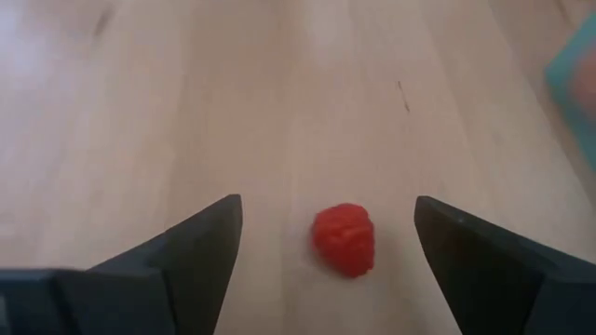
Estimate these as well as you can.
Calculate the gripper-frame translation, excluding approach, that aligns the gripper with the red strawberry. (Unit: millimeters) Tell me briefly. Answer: You'd go 6 millimeters to the right and 4 millimeters down.
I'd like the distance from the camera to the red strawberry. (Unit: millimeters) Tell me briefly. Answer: Looks like 108 millimeters.
